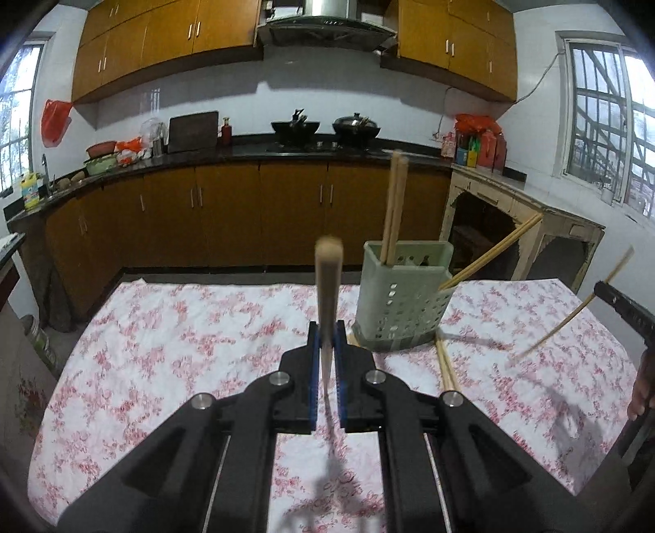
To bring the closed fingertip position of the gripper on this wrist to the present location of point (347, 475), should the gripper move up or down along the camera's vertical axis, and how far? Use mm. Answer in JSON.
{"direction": "down", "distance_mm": 174}

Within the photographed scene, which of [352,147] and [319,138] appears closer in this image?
[352,147]

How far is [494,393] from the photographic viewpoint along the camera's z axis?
0.266 meters

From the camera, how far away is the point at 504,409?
24.1 centimetres

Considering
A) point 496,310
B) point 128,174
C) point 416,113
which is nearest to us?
point 496,310

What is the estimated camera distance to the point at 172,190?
1.233m

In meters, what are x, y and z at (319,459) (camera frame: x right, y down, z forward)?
(-0.007, 0.198, 0.205)

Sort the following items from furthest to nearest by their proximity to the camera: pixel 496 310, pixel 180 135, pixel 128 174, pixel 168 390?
pixel 180 135, pixel 128 174, pixel 496 310, pixel 168 390

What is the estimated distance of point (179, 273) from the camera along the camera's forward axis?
1536mm

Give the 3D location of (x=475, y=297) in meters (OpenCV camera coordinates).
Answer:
(0.316, 0.064, 0.465)

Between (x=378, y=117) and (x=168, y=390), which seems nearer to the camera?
(x=168, y=390)

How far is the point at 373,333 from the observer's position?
0.325 meters

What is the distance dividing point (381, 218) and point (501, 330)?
120.8 centimetres

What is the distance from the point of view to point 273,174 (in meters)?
1.290

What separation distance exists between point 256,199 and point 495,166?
184.0 centimetres

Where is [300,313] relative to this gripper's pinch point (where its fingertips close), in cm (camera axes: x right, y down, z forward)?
(-4.2, 4.0, 27.0)

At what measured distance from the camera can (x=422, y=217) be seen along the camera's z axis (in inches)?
60.04

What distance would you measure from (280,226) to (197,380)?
125.6 centimetres

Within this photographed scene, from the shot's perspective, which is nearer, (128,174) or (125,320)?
(125,320)

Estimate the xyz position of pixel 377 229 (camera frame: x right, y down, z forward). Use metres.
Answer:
(0.320, -0.240, 1.548)

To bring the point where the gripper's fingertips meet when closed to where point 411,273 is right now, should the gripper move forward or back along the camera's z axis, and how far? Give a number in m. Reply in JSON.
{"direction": "forward", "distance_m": 0.141}

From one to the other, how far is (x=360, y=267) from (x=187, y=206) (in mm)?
1180

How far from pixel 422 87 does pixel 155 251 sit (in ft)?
7.743

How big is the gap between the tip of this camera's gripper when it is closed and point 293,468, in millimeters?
182

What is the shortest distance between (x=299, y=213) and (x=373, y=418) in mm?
1425

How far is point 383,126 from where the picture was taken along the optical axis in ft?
5.602

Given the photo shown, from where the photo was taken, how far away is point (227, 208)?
1.351 m
